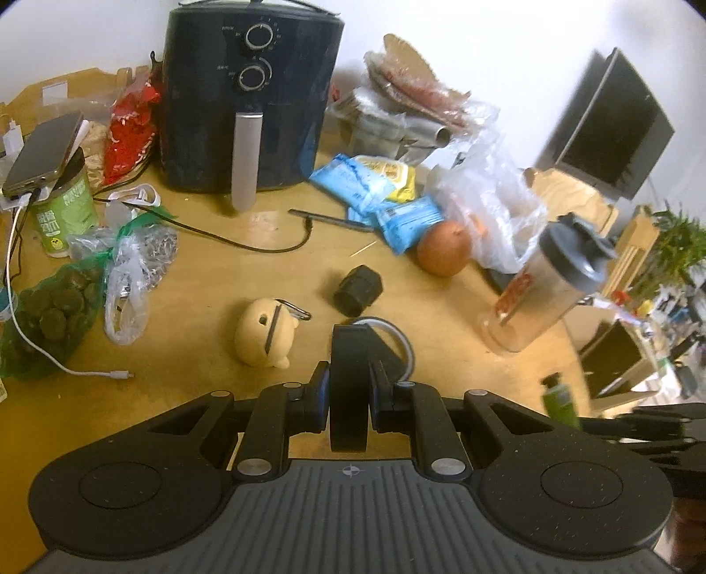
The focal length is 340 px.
[request] With the gripper opened to 7cm, will the black cap at x=358, y=289 fit between the fingers? Reply YES or NO.
[reply] YES.
[request] Find which of the black tape roll at x=348, y=389 and the black cap at x=358, y=289 lies farther from the camera.
[reply] black cap
[request] Let me know the length of the black cap at x=358, y=289. Give it in centimeters.
[reply] 4.8
